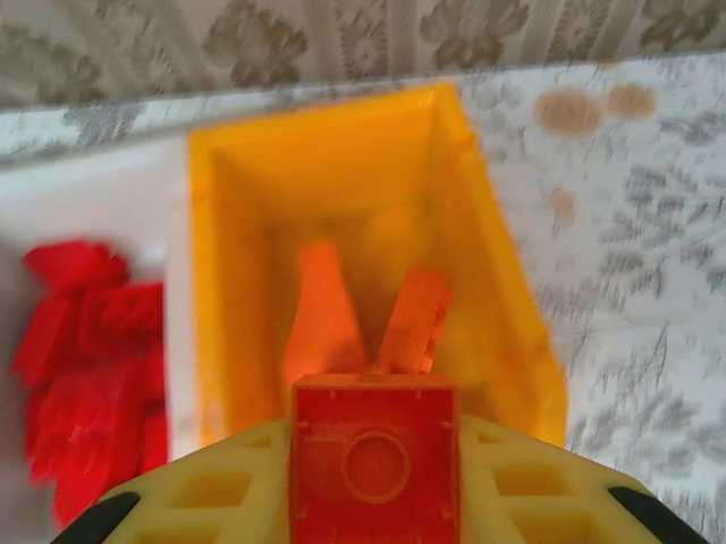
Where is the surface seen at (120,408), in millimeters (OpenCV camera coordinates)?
(-99, 55, 177)

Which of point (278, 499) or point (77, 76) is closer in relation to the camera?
point (278, 499)

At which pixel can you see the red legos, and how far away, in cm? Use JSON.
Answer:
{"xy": [84, 363], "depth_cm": 20.7}

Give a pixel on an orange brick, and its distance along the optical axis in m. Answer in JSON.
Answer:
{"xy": [374, 459], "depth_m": 0.077}

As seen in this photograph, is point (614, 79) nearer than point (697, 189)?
No

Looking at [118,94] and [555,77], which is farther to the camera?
[118,94]

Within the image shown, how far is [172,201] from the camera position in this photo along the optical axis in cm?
18.2

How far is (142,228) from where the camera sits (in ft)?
0.756

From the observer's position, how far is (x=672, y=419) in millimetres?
208

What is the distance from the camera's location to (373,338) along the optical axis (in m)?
0.229

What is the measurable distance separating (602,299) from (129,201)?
0.243 meters

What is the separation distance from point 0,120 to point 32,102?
25 mm

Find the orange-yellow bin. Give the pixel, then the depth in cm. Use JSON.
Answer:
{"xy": [210, 283], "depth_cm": 16.4}

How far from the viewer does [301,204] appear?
0.756 feet

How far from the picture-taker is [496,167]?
267mm

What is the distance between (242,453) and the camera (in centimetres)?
7.5

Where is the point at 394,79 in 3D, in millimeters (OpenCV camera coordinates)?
(19, -131, 302)

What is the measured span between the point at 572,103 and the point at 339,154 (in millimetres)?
170

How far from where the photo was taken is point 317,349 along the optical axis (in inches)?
7.73

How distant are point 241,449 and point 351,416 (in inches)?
0.78
